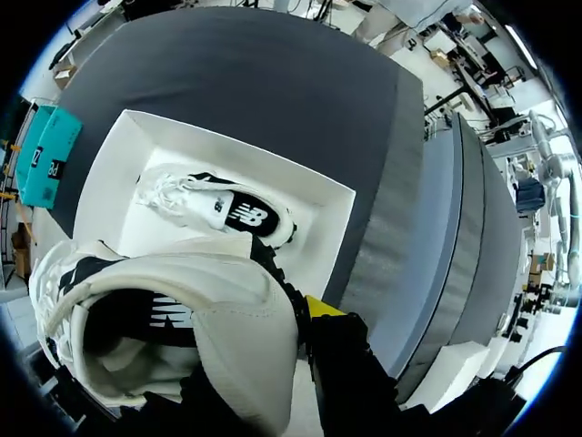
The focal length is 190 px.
point column 152, row 91 distance to camera ... 12.2 inches.
point column 403, row 108 depth ... 16.7 inches.
more remote of point column 128, row 255 and point column 212, row 77 ... Point column 212, row 77.
point column 403, row 108 distance from point column 196, row 99 ... 22.0 inches.
depth reading for point column 337, row 139 ... 14.9 inches.
depth of point column 419, row 173 ... 16.5 inches.
distance camera to point column 196, row 99 ... 13.0 inches.
